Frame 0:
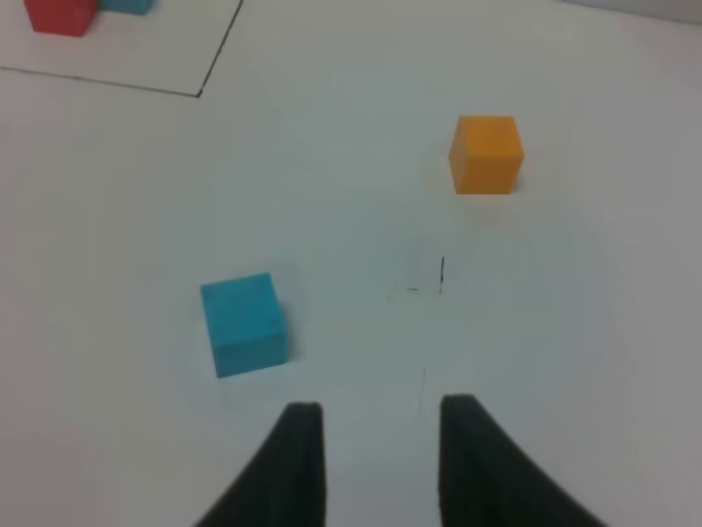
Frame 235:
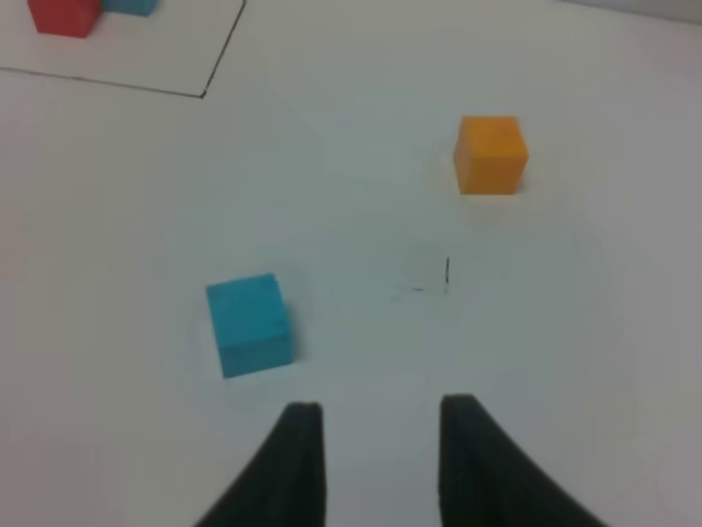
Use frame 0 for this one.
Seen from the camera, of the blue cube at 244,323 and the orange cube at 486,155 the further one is the orange cube.
